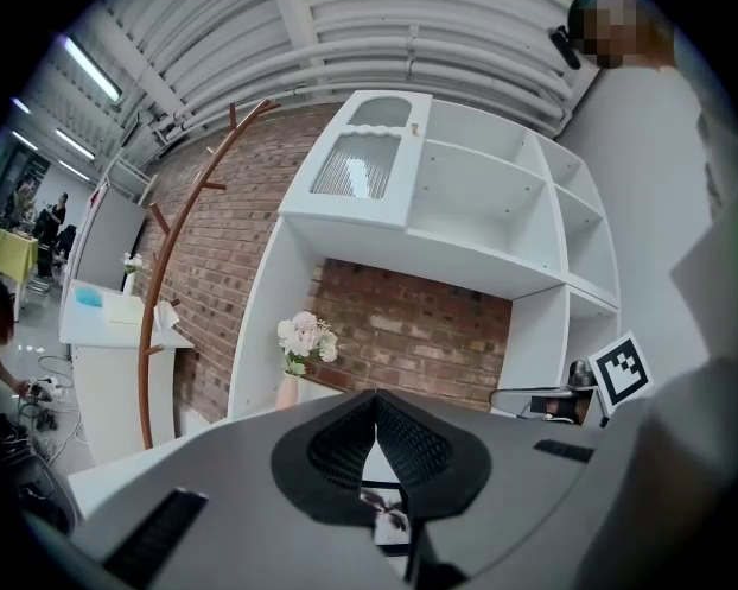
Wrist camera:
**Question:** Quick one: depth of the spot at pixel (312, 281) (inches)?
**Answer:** It's roughly 27.0 in from the lens.

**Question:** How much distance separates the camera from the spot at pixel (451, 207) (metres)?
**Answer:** 0.600 m.

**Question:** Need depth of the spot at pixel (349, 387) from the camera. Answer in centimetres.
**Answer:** It's about 59.5 cm away.

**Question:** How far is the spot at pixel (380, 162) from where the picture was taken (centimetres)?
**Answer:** Estimated at 39.0 cm.

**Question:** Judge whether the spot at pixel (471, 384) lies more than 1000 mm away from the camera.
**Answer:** No.

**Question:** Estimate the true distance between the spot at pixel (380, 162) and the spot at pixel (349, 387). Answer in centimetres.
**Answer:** The distance is about 70.1 cm.

